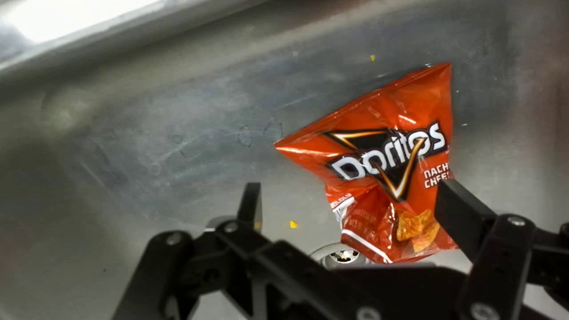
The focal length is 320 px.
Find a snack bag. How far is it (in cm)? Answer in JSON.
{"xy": [374, 148], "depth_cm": 20.7}
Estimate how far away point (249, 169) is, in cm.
27.3
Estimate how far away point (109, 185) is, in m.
0.269
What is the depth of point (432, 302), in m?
0.081
